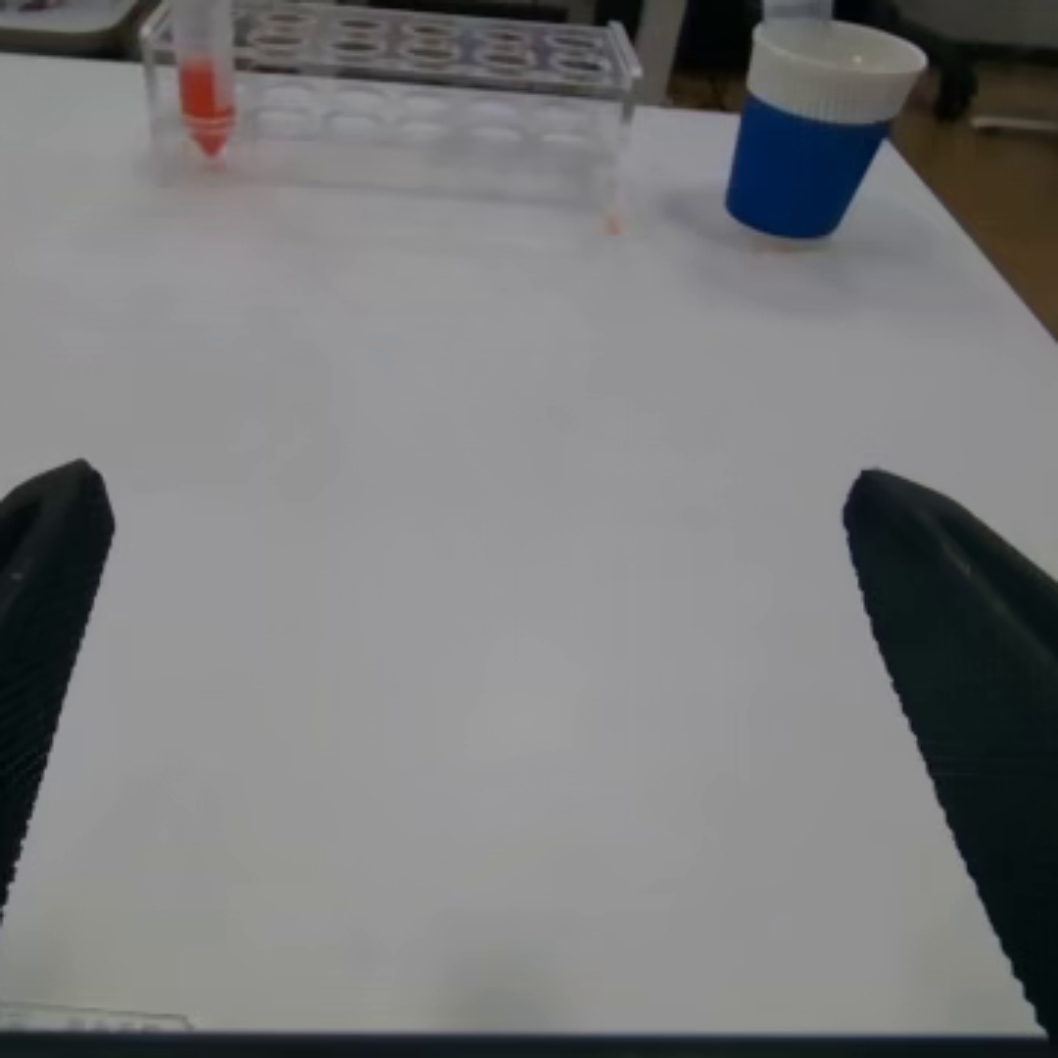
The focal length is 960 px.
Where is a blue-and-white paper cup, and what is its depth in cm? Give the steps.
Pixel: (836, 72)
Edges: (741, 116), (879, 141)
Apparent size = sqrt((879 - 741)^2 + (141 - 116)^2) = 140 px
True size: about 6.4 cm
Distance from the camera = focal length * true size / apparent size = 960 * 6.4 / 140 = 43.9 cm
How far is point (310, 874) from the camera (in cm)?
23.5
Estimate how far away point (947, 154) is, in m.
2.53
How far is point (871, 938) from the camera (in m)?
0.23
